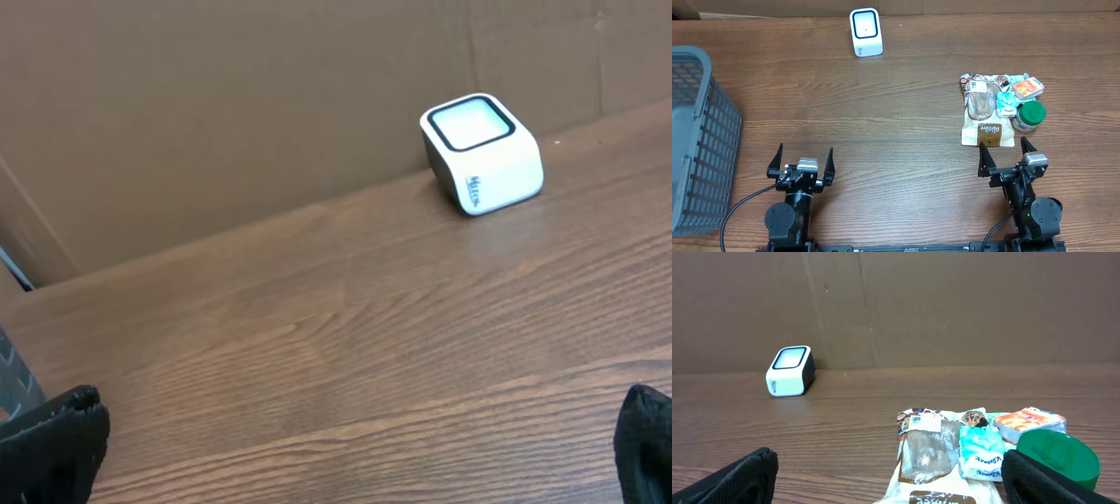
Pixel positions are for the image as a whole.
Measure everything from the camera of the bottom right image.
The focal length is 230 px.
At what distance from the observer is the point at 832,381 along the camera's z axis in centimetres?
60.2

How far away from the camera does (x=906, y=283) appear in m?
0.550

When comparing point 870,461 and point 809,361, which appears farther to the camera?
point 809,361

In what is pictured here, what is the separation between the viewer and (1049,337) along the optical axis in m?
0.549

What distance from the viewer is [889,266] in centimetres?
54.0

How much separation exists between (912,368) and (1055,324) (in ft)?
1.178

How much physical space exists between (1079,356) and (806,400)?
668mm

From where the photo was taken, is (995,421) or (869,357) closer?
(995,421)

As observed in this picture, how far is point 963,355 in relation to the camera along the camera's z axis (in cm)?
60.3

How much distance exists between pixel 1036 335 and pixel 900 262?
0.374 meters

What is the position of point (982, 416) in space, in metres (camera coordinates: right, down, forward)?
(0.136, 0.060, 0.345)

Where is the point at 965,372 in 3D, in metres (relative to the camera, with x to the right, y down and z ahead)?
(0.179, -0.011, 0.568)

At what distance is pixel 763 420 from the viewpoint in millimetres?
463

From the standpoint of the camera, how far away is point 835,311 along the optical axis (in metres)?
0.610

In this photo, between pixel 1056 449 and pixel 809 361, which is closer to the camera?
pixel 1056 449

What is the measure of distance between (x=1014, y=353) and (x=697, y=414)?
780 millimetres

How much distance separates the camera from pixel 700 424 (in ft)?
1.569
